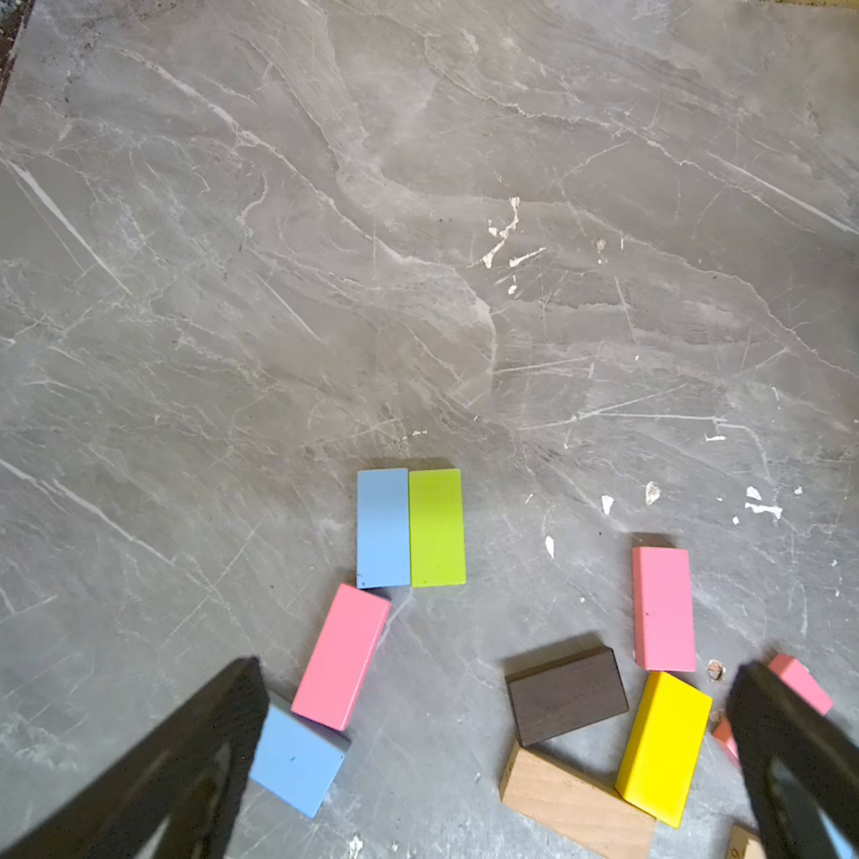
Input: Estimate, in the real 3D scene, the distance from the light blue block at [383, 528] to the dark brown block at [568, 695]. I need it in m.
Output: Somewhere around 0.128 metres.
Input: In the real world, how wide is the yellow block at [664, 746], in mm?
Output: 36 millimetres
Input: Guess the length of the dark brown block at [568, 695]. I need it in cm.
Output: close to 5.9 centimetres
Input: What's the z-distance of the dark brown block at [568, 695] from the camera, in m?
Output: Its depth is about 0.251 metres.
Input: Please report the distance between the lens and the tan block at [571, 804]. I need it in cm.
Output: Approximately 23.8 centimetres.
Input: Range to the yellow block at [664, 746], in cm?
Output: 24.8 centimetres, roughly.
